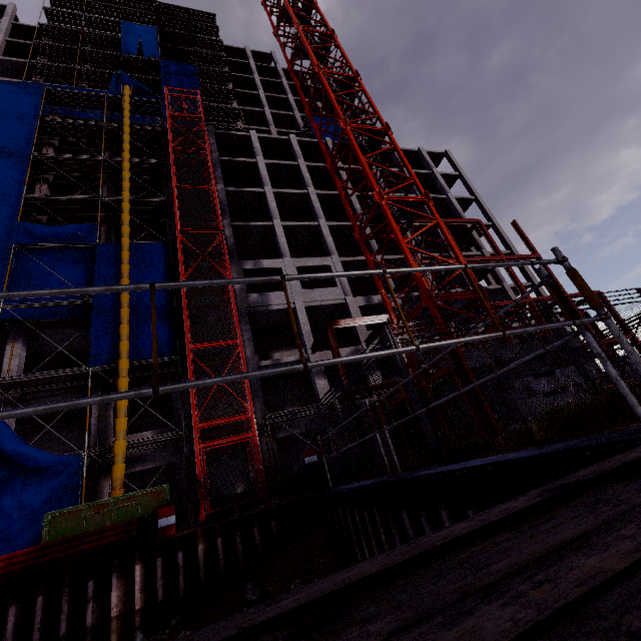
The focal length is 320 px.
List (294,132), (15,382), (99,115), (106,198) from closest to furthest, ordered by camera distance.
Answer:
(15,382) < (106,198) < (99,115) < (294,132)

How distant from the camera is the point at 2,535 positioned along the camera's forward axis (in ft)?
39.4

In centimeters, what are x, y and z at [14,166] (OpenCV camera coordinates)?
(-1944, -977, 2036)

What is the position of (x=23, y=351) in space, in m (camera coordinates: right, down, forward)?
(-15.97, 1.64, 17.23)

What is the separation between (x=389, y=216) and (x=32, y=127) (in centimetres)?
2643

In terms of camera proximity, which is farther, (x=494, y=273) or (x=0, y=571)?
(x=494, y=273)

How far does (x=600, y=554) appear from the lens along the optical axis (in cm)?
64

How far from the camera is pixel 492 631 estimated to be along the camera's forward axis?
1.66 ft

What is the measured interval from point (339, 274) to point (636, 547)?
1.45 m

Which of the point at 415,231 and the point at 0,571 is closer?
the point at 0,571

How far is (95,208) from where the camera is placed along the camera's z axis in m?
21.6

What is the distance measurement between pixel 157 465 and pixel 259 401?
5.91m

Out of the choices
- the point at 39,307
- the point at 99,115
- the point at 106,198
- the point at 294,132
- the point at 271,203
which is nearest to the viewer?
the point at 39,307

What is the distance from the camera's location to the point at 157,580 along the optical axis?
8.10 metres

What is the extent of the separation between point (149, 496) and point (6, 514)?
19.3ft

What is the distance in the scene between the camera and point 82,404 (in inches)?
46.2

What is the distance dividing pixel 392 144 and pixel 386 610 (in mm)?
17896

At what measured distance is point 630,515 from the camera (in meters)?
0.79

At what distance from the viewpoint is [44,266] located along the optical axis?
1811 centimetres

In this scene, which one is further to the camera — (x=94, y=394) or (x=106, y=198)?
(x=106, y=198)

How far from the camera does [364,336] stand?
22.9 metres

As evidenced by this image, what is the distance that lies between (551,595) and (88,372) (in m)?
19.9

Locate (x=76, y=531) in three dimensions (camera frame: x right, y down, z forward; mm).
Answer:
(-8049, 6958, 10578)
